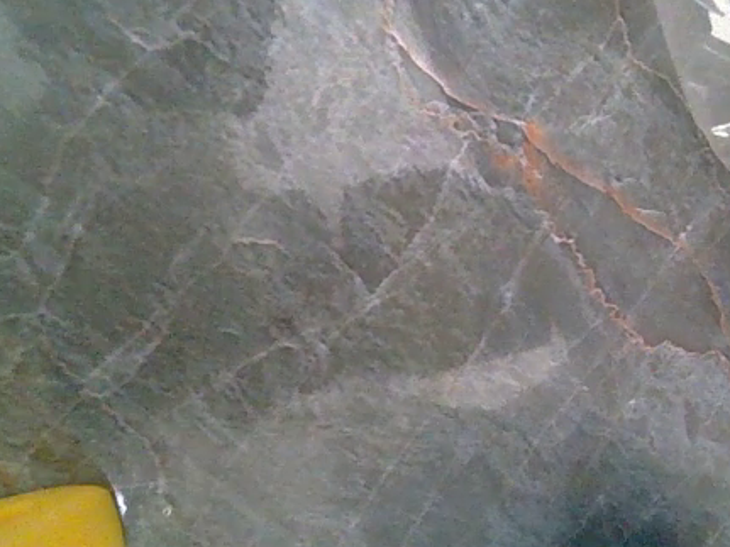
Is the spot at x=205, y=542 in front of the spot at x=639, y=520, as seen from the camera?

yes

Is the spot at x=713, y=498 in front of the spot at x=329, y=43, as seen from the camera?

no

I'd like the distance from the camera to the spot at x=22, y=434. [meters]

0.089 m

